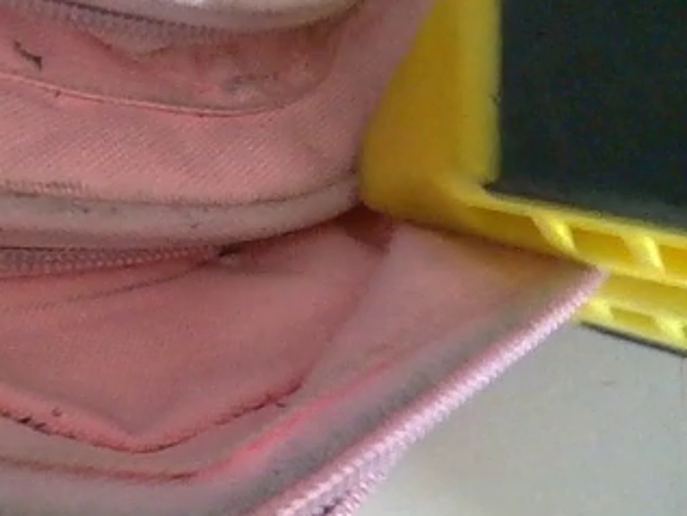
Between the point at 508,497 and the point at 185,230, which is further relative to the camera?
the point at 508,497

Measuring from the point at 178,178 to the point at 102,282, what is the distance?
0.02 m

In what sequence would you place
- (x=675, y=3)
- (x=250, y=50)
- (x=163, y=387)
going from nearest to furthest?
(x=675, y=3), (x=163, y=387), (x=250, y=50)

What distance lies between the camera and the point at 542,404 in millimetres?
231

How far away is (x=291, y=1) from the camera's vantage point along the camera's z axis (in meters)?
0.14

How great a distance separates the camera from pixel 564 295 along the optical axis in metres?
0.12

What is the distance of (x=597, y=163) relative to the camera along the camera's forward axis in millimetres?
92

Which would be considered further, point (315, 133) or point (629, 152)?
point (315, 133)

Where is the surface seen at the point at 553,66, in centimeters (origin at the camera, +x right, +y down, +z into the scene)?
(2.2, -2.0, 9.8)

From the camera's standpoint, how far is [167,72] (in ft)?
0.46

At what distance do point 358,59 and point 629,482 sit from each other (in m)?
0.14

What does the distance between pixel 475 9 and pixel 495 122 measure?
1.4 cm

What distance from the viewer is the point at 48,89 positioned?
126mm

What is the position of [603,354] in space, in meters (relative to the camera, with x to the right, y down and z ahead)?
(0.070, 0.027, 0.243)

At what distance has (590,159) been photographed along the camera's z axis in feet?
0.30

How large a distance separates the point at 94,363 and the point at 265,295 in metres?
0.03

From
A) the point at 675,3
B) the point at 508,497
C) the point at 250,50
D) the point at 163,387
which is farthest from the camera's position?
the point at 508,497

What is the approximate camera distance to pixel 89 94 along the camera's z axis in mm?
130

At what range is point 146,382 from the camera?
0.12 metres

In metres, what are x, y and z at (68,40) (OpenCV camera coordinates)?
(-0.043, -0.034, 0.130)

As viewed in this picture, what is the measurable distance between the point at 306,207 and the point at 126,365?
0.04 meters

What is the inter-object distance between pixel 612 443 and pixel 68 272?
165 mm

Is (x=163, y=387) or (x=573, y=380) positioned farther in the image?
(x=573, y=380)
